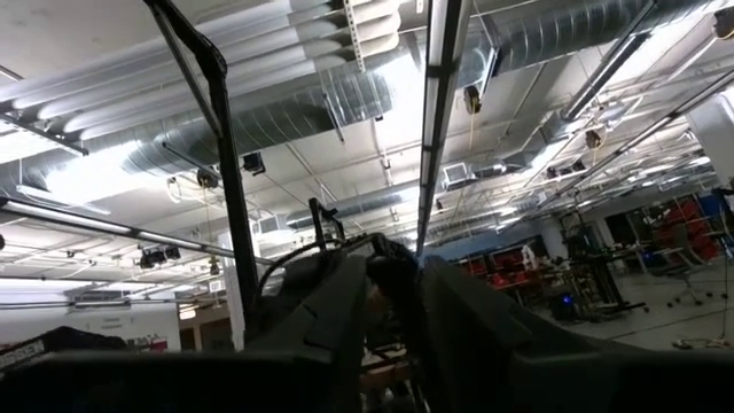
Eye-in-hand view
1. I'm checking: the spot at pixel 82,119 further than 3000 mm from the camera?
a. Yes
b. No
b. No
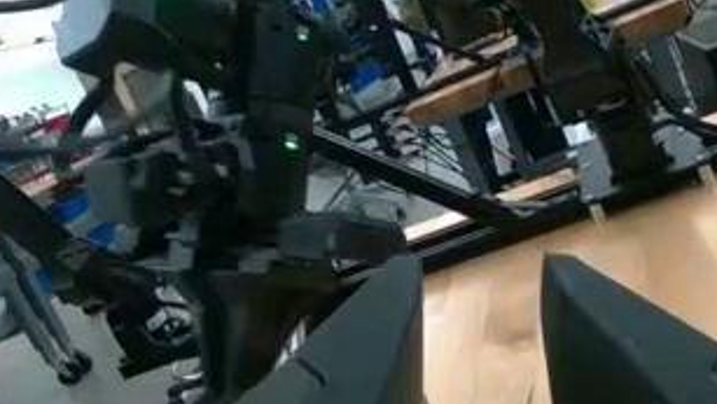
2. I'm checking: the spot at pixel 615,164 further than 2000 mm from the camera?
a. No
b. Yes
a. No
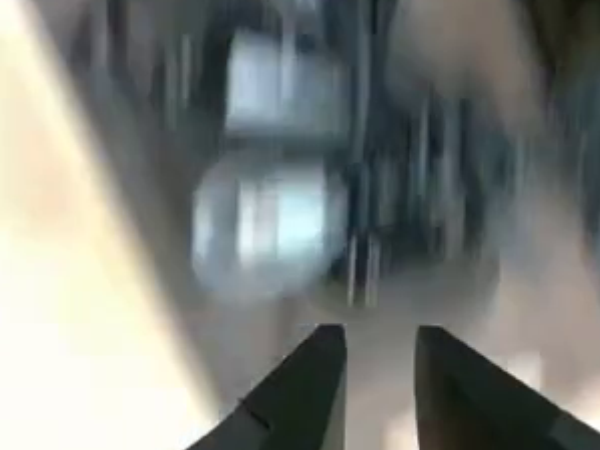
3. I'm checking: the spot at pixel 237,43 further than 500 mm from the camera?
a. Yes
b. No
b. No
